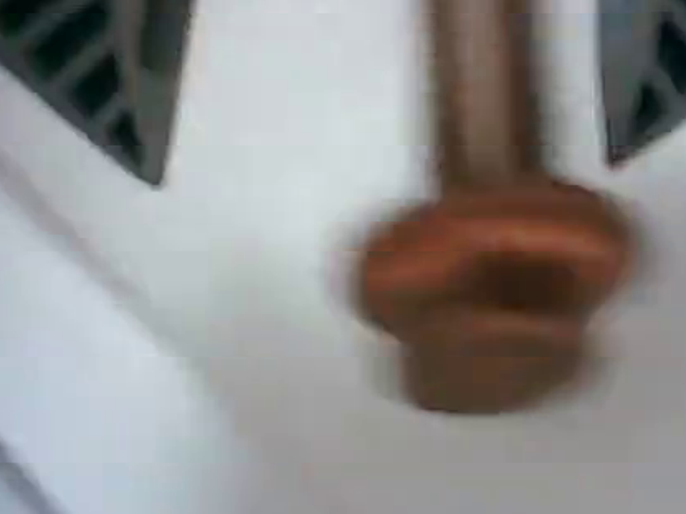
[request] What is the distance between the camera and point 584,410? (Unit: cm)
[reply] Approximately 15.7 centimetres.
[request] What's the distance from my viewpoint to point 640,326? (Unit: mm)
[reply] Point 640,326 sits about 155 millimetres away.
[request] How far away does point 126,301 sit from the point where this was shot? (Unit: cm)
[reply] Maybe 13.8 centimetres.
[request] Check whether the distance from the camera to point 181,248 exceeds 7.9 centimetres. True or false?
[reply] True.
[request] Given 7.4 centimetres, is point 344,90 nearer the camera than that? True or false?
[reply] False.
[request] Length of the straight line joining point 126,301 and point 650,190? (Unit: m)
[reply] Roughly 0.104 metres in a straight line.
